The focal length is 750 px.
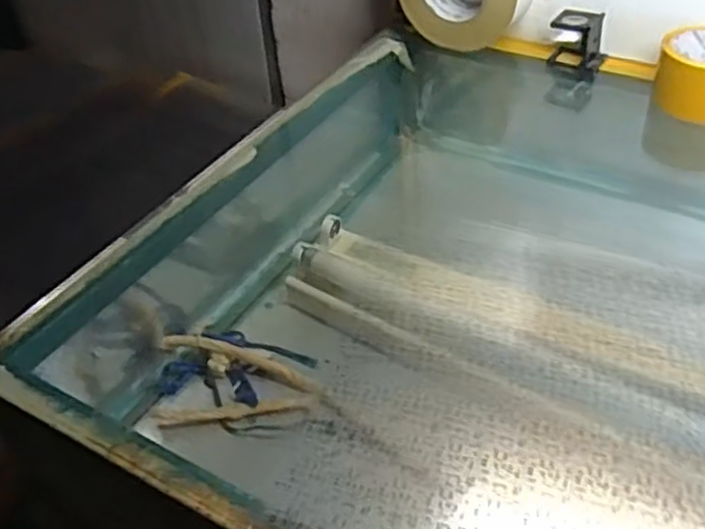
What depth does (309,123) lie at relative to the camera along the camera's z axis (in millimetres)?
795

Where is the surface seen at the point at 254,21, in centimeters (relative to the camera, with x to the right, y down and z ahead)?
(-16.0, -39.5, 121.3)

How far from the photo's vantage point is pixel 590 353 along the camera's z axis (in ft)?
1.642

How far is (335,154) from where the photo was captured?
106.4 cm

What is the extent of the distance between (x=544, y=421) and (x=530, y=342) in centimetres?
6.6

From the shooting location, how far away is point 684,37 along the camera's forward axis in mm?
751

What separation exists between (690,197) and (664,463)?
562mm

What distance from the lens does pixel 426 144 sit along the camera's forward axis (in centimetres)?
102.4

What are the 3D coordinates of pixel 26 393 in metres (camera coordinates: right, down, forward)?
(-0.223, 0.088, 0.513)

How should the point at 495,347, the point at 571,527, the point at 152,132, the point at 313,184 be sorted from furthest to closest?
1. the point at 152,132
2. the point at 313,184
3. the point at 495,347
4. the point at 571,527

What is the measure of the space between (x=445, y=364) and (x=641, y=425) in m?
0.128

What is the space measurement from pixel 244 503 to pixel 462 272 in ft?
0.799

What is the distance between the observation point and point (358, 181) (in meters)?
0.961

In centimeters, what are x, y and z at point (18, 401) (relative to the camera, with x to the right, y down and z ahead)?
(-22.7, 9.3, 51.0)

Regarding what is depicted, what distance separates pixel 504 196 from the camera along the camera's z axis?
1.032 meters

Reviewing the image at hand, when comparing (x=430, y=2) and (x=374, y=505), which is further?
(x=430, y=2)

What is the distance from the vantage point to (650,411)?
460mm

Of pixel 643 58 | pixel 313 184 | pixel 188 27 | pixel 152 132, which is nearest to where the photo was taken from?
pixel 643 58

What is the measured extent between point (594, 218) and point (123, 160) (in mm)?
698

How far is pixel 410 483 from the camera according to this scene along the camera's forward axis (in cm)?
43.4

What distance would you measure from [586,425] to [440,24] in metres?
0.548

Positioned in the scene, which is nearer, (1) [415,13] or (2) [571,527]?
(2) [571,527]

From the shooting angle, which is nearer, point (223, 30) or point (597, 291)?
point (597, 291)
